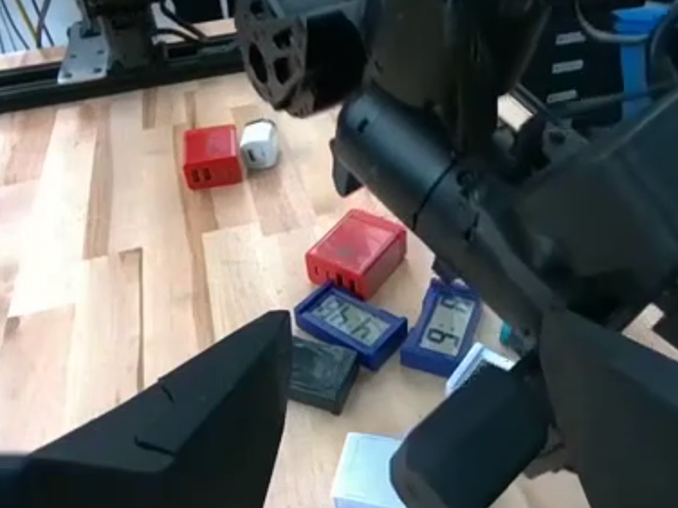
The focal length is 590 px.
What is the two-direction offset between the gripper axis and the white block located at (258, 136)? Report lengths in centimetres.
The alignment correction needed for the white block located at (258, 136) in the gripper's frame is 10.5cm to the left and 3.9cm down.
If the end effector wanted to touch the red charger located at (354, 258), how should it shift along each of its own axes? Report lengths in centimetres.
Move the gripper 2.1cm to the left, 9.0cm down and 24.8cm forward.
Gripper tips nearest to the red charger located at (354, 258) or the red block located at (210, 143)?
The closer one is the red charger.
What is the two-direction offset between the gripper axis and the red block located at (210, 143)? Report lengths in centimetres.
To center the red block located at (210, 143) on the tool axis, the gripper moves 14.6cm to the left and 4.5cm down.
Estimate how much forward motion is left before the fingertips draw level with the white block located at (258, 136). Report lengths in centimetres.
Something like 39.6cm.
